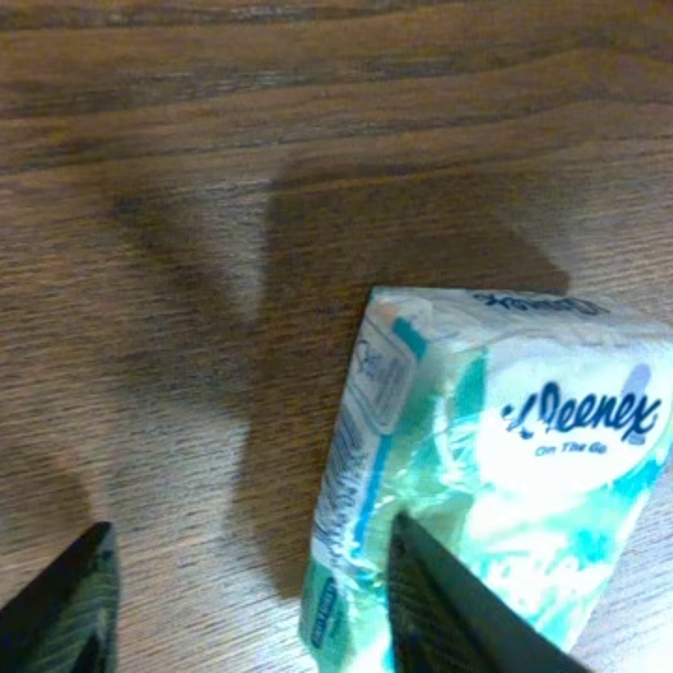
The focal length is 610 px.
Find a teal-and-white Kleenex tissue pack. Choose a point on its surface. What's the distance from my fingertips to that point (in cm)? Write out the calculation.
Where the fingertips would meet: pixel (251, 552), depth ≈ 9.5 cm
Teal-and-white Kleenex tissue pack: pixel (520, 393), depth ≈ 8.8 cm
Forward = object depth - fingertip depth = 8.8 - 9.5 = -0.7 cm
Right of the fingertips ≈ 3.9 cm
Down from the fingertips ≈ -2.6 cm
Distance = √(forward² + right² + down²) = √((-0.7)² + 3.9² + (-2.6)²) = 4.7 cm
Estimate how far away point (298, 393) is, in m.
0.103
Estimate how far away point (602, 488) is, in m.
0.103
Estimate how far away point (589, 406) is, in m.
0.093
